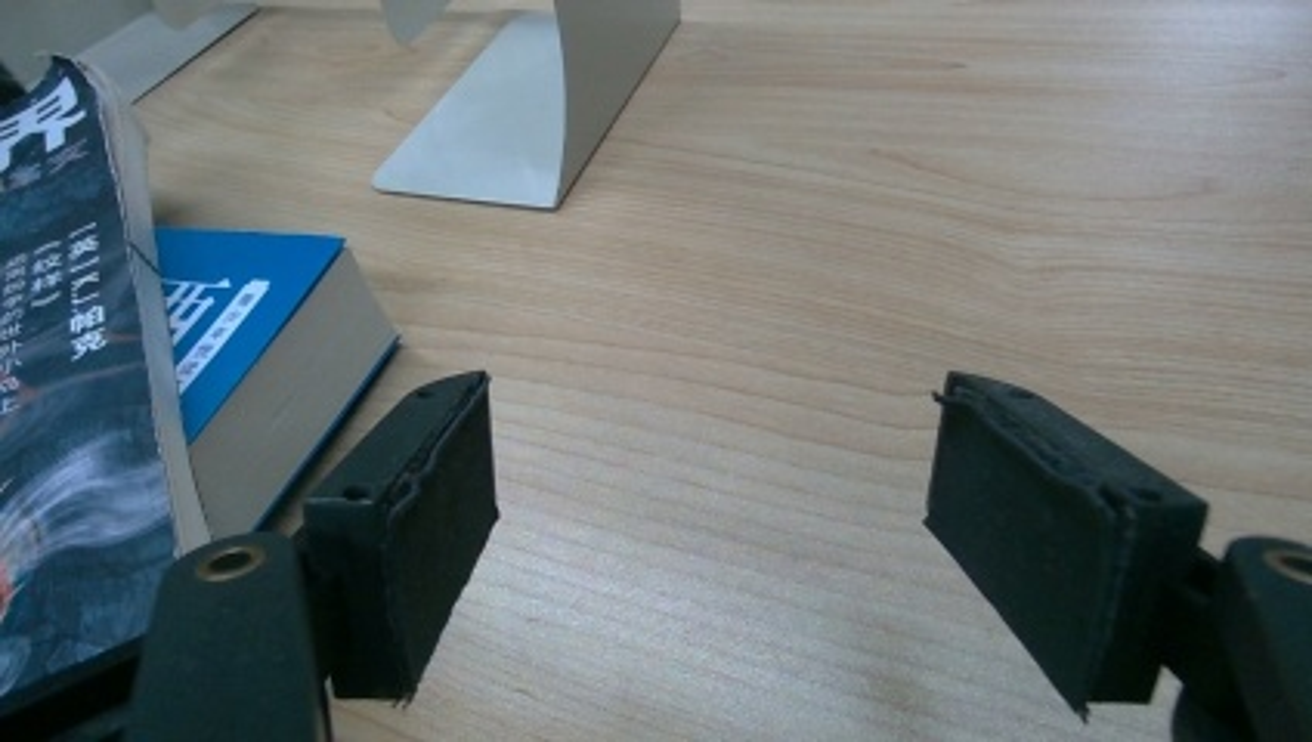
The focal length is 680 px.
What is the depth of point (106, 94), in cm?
22.3
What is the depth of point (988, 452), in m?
0.083
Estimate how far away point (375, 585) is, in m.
0.065
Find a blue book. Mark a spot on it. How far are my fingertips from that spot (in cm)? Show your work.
Where the fingertips would meet: at (707, 409), depth ≈ 11.2 cm
Blue book: at (286, 332), depth ≈ 15.7 cm
Ahead = object depth − fingertip depth = 15.7 − 11.2 = 4.5 cm
Right of the fingertips ≈ -9.5 cm
Down from the fingertips ≈ -1.5 cm
Distance = √(ahead² + right² + down²) = √(4.5² + (-9.5)² + (-1.5)²) = 10.6 cm
